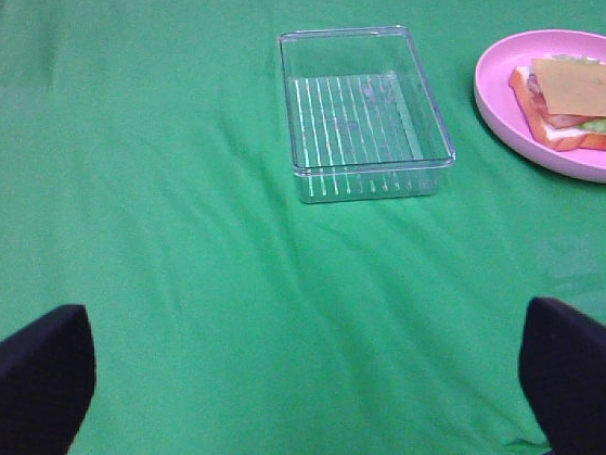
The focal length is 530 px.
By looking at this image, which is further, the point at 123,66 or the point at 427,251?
the point at 123,66

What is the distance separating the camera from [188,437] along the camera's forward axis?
0.347 m

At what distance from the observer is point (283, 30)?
610 millimetres

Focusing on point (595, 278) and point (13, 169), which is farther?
point (13, 169)

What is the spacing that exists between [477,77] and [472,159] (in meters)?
0.088

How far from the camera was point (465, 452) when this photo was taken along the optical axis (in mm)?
342

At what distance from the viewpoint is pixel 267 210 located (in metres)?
0.454

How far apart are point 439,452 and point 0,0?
2.244 ft

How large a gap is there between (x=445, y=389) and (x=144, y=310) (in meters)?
0.219

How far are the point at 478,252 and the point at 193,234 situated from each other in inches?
9.08

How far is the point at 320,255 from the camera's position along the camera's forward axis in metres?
0.427

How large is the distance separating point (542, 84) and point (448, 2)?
205mm

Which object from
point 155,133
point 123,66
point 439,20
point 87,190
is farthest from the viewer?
point 439,20

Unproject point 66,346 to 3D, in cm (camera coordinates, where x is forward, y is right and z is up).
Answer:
(10.9, -4.7, -2.3)

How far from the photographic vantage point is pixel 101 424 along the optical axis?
35.2 centimetres

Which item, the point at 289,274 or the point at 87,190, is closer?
the point at 289,274

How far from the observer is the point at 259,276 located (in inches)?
16.35

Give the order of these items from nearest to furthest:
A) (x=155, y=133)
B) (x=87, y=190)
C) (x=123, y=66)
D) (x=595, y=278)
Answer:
(x=595, y=278) → (x=87, y=190) → (x=155, y=133) → (x=123, y=66)

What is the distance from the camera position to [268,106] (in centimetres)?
53.2

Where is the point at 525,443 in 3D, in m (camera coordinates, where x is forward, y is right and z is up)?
(0.346, 0.139, -0.135)

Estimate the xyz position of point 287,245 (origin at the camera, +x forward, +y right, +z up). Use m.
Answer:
(0.432, -0.012, -0.015)

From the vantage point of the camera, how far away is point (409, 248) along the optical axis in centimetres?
43.1

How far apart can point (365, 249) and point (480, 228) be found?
99mm
